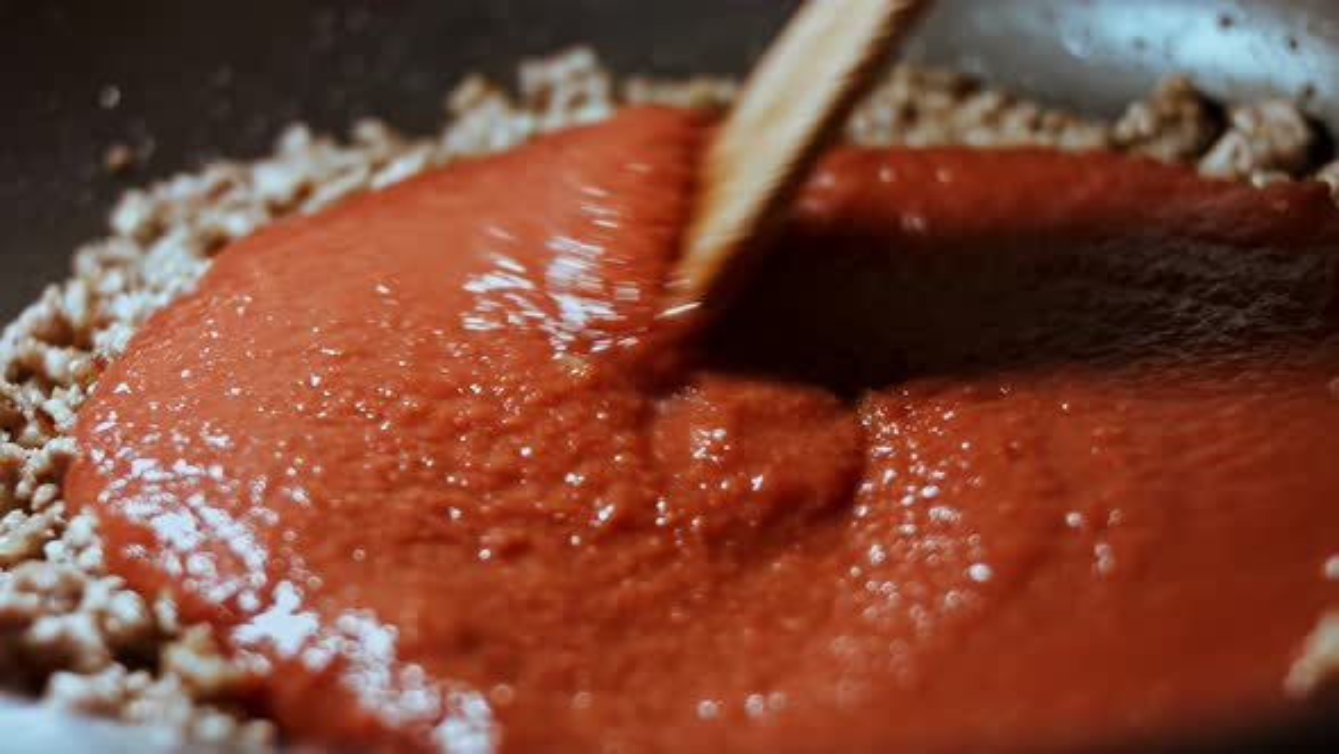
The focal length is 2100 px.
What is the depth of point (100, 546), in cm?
32.2
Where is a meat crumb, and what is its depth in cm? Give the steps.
Position in the image: (1262, 141)
Endpoints: (1201, 162), (1310, 126)
Size in the image = √((1310 − 1201)² + (162 − 126)²) = 115 px
Physical size ≈ 2.1 cm
Distance = focal length × physical size / size in the image = 2100 × 2.1 / 115 = 38.3 cm
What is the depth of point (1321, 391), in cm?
33.3
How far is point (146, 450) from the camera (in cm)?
32.9
